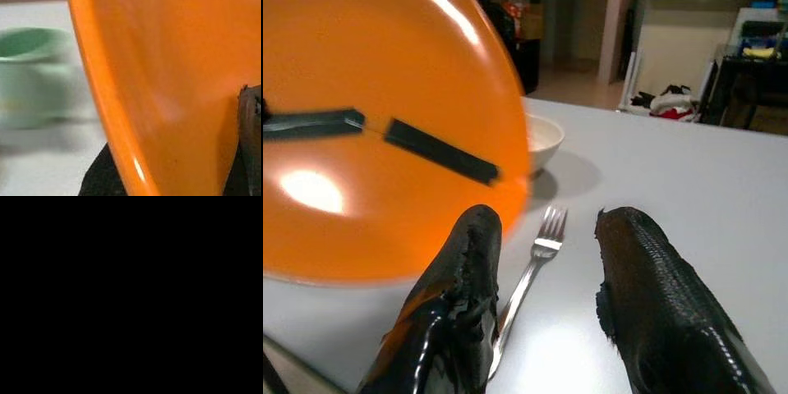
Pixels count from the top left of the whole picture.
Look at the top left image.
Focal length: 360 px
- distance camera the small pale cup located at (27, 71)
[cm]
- Approximately 35.7 centimeters.
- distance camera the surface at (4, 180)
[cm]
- Approximately 30.3 centimeters.
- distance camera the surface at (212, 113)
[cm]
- Approximately 9.4 centimeters.
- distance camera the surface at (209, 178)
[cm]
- Approximately 8.2 centimeters.
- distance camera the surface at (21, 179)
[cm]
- Approximately 30.2 centimeters.
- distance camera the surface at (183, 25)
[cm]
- Approximately 10.3 centimeters.
